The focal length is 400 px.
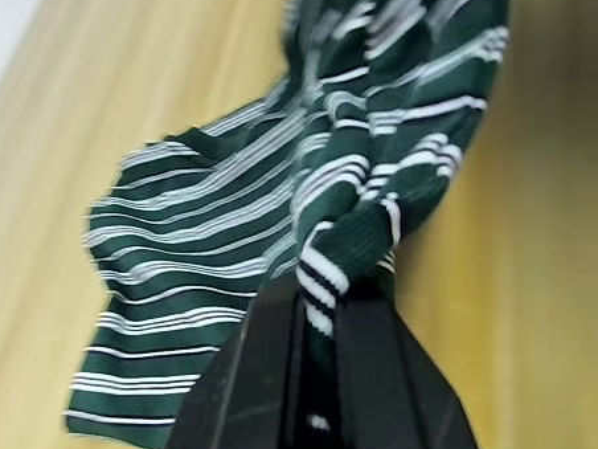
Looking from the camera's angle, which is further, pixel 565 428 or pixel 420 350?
pixel 565 428

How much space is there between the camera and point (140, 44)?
45.9cm

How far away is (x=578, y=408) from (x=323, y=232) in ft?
0.38

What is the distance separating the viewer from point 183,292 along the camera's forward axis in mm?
213

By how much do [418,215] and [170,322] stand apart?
169 millimetres

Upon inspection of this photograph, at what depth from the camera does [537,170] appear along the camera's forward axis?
0.545 ft

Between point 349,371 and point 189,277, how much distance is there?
0.17 metres

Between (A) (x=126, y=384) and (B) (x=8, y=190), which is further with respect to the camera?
(B) (x=8, y=190)

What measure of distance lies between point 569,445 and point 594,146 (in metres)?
0.11

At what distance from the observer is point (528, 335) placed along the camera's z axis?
0.14m

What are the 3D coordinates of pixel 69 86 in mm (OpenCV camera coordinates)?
(-303, -181, 545)

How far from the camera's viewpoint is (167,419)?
0.19 metres

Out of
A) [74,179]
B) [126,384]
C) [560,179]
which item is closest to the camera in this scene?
[560,179]

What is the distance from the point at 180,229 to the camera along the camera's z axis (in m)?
0.24

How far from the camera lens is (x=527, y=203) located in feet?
0.53

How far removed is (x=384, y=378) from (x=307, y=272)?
23 millimetres

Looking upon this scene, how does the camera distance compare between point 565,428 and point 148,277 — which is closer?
point 565,428

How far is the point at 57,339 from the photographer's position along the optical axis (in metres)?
0.31

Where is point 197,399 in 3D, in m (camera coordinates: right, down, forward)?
(-0.016, 0.027, 0.061)

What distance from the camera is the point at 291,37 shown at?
0.828ft

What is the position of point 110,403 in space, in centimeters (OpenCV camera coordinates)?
(-10.2, 9.6, 21.5)

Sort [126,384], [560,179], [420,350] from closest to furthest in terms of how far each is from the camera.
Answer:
[420,350] < [560,179] < [126,384]
